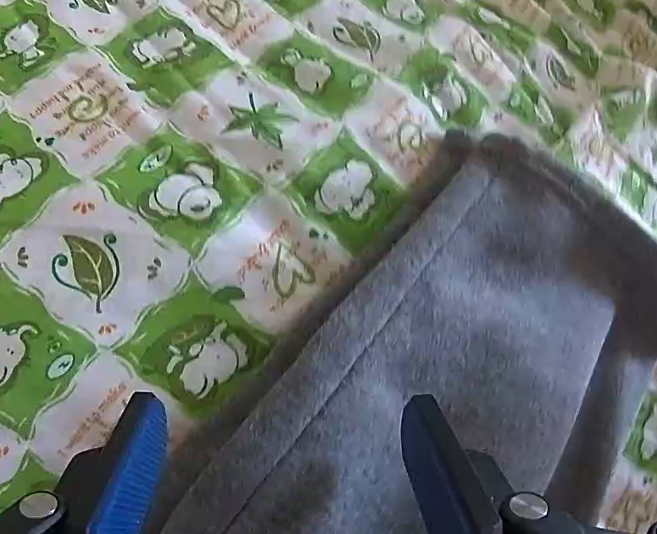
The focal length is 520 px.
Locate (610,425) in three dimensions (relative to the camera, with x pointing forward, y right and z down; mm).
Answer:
(164, 104, 57)

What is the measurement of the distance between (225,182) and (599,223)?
0.141 meters

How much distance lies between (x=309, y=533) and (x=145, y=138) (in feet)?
0.442

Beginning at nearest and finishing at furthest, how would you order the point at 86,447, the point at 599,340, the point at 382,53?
the point at 86,447 < the point at 599,340 < the point at 382,53

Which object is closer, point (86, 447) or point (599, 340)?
point (86, 447)

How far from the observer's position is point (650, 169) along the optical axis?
9.83 inches

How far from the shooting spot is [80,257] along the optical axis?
14.8 cm

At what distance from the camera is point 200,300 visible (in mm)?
158

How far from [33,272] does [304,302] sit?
8.7 cm

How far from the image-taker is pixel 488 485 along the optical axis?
0.084 m

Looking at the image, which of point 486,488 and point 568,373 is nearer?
point 486,488

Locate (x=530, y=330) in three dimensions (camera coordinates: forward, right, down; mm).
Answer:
(163, 67, 21)

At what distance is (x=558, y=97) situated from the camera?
247mm

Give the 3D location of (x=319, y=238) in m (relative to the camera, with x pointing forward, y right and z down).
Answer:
(0.177, -0.003, -0.010)

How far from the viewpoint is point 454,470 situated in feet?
0.292

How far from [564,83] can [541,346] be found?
165 mm

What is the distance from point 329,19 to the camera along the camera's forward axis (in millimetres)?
215

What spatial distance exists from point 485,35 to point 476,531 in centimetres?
24.4

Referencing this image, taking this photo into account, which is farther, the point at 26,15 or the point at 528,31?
the point at 528,31

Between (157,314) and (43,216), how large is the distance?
1.92 inches

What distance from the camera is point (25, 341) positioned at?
13.5cm

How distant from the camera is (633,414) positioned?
17.1 centimetres

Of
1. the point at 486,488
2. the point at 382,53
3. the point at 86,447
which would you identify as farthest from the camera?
the point at 382,53
